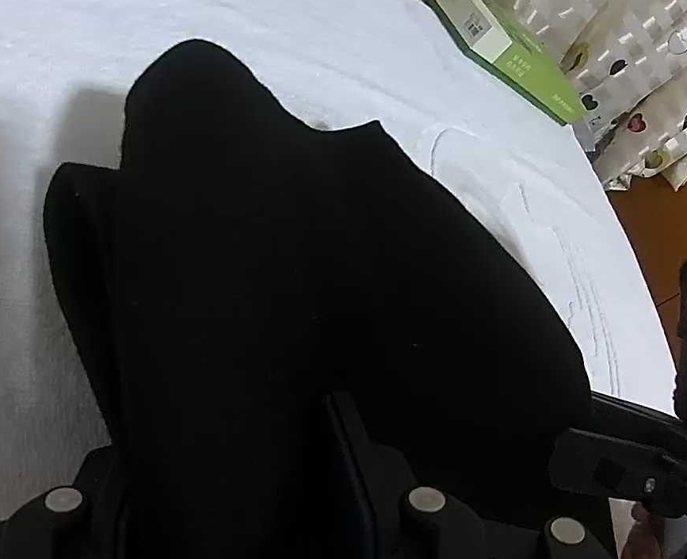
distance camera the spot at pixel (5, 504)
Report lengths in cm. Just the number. 8.0
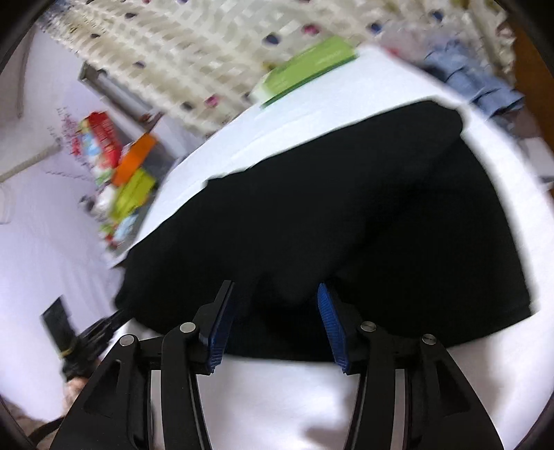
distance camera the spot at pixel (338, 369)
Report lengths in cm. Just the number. 9.9
